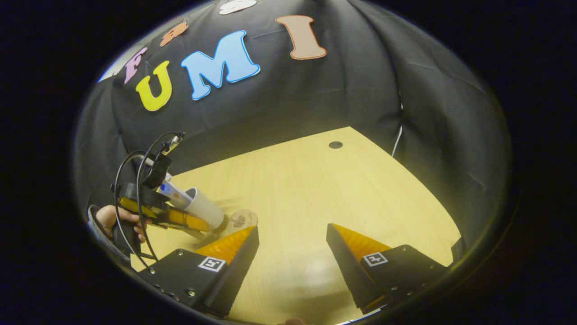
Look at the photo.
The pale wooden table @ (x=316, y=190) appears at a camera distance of 38cm.
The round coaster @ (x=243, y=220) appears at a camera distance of 35cm.
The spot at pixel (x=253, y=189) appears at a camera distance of 45cm.
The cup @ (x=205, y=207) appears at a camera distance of 27cm.
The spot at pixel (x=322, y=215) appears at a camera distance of 31cm.
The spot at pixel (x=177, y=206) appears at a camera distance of 24cm.
